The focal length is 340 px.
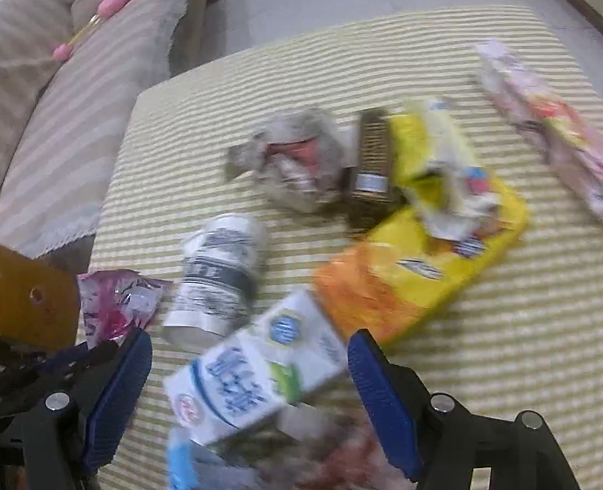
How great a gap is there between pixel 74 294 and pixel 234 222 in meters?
0.330

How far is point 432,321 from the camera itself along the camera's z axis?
19.6cm

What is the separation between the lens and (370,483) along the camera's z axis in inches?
5.52

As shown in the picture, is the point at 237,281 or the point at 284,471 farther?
the point at 237,281

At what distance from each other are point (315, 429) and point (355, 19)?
4.245ft

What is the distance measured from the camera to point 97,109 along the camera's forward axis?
582 millimetres

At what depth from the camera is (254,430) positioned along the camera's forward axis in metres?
0.169

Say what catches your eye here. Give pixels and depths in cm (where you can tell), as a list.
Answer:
- pink packet (557,132)
- crushed paper cup (215,275): 20.6 cm
- yellow-orange bag (420,257): 18.2 cm

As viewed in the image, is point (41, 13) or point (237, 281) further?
point (41, 13)

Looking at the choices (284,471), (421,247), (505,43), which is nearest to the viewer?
(284,471)

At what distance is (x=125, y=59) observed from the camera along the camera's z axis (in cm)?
64.5

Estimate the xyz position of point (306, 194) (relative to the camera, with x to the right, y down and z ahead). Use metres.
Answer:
(0.003, -0.031, 0.210)

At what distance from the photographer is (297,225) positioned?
25.1cm

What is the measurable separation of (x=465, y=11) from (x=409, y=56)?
0.120 meters

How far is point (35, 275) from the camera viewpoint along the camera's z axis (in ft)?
1.101

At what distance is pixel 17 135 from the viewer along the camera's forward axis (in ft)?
2.505

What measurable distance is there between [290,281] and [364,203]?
0.081m

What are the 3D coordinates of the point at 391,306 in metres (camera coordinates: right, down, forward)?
(0.048, 0.032, 0.174)
